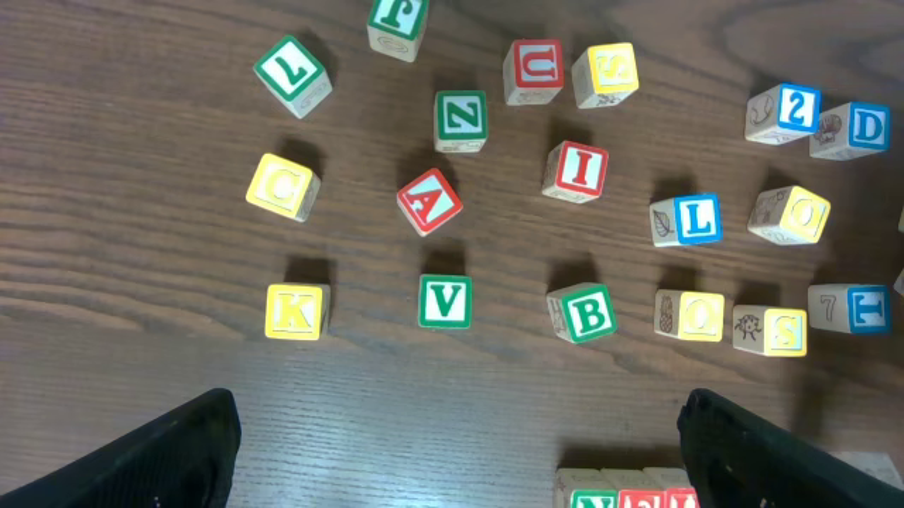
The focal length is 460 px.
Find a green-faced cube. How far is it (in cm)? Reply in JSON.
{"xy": [290, 71], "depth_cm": 26.3}
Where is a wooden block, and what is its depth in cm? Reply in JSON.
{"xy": [284, 188], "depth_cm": 26.0}
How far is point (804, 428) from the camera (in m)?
0.324
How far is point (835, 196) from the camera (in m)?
0.332
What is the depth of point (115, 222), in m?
0.278
